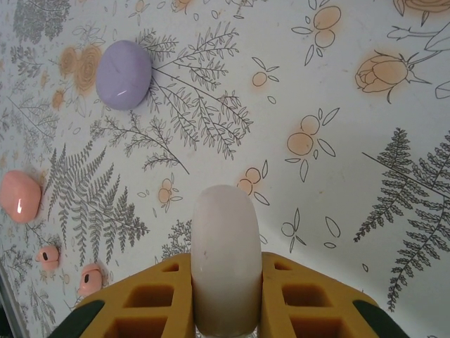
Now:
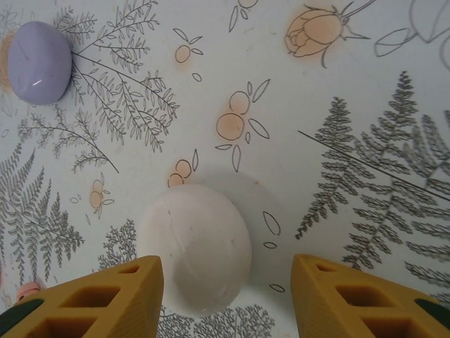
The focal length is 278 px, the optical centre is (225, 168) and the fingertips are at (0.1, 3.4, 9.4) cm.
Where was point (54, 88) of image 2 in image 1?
[135, 97]
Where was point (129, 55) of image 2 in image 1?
[207, 75]
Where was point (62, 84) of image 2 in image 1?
[141, 94]
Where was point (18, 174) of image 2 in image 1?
[87, 167]
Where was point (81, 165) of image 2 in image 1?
[151, 164]
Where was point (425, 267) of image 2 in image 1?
out of view
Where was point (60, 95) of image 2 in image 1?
[138, 103]
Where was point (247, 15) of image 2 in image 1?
[322, 54]
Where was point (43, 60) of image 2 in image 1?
[131, 74]
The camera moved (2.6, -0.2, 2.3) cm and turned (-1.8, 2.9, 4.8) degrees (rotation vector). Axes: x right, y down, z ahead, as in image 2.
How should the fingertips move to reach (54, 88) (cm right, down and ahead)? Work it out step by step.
In image 1: (135, 97)
Lens distortion: small
Corrected for the turn = (135, 97) rotated by (1.8, -2.9, -4.8) degrees = (112, 95)
Shift in x = 112 - 54 = 58 px
Pixels from centre = 112 - 225 = -113 px
Depth = (focal length * move right - pixels from centre * move ahead) / shift = (278 * 2.6 - (-113) * 2.3) / 58 = (722.8 - (-259.9)) / 58 = 982.7 / 58 = 16.9 cm
Right of the camera = (x - centre x) * depth / focal length = (54 - 225) * 16.9 / 278 = -10.4 cm
Down from the camera = (y - centre y) * depth / focal length = (88 - 168) * 16.9 / 278 = -4.9 cm
From the fingertips = (right, down, depth) - fingertips = (-10.4, -4.9, 16.9) - (0.1, 3.4, 9.4) = (-10.5, -8.3, 7.5) cm
Between the fingers? no
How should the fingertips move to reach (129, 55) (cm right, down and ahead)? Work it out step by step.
In image 1: (207, 75)
Lens distortion: small
Corrected for the turn = (207, 75) rotated by (1.8, -2.9, -4.8) degrees = (184, 67)
Shift in x = 184 - 129 = 55 px
Pixels from centre = 184 - 225 = -41 px
Depth = (focal length * move right - pixels from centre * move ahead) / shift = (278 * 2.6 - (-41) * 2.3) / 55 = (722.8 - (-94.3)) / 55 = 817.1 / 55 = 14.9 cm
Right of the camera = (x - centre x) * depth / focal length = (129 - 225) * 14.9 / 278 = -5.1 cm
Down from the camera = (y - centre y) * depth / focal length = (55 - 168) * 14.9 / 278 = -6.1 cm
From the fingertips = (right, down, depth) - fingertips = (-5.1, -6.1, 14.9) - (0.1, 3.4, 9.4) = (-5.2, -9.5, 5.5) cm
Between the fingers? no
